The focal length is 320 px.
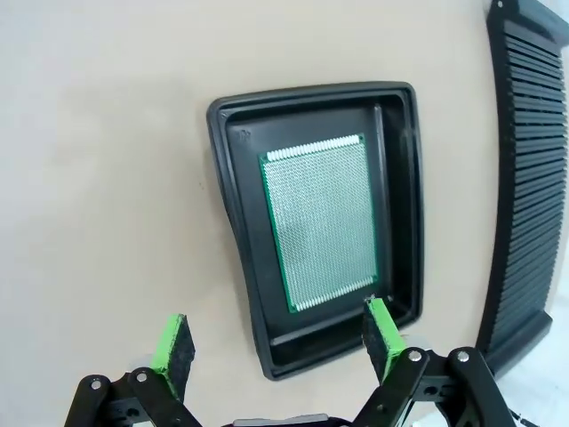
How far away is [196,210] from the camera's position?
0.194 m

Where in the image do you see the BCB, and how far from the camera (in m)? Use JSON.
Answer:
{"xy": [326, 220], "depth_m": 0.226}

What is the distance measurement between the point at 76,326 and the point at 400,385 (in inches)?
7.95

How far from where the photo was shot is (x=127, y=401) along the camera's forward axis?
0.086 m

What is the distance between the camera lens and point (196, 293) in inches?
8.08

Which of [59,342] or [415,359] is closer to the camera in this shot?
[415,359]

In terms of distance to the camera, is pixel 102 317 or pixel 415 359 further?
pixel 102 317

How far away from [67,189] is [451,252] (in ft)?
1.059

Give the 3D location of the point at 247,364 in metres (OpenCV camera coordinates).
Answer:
(-0.028, 0.114, 0.232)

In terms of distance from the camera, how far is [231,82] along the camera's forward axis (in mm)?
183

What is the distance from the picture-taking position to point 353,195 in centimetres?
22.9

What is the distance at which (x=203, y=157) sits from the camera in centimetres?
18.8

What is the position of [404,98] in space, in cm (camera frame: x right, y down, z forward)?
(8.2, -8.0, 19.6)

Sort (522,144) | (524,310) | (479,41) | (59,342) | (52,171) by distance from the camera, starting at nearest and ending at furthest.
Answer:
(52,171), (59,342), (479,41), (522,144), (524,310)

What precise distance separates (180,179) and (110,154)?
0.150 ft

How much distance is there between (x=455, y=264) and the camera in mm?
294

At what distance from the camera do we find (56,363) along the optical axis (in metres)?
0.177

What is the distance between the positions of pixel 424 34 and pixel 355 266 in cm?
20.4
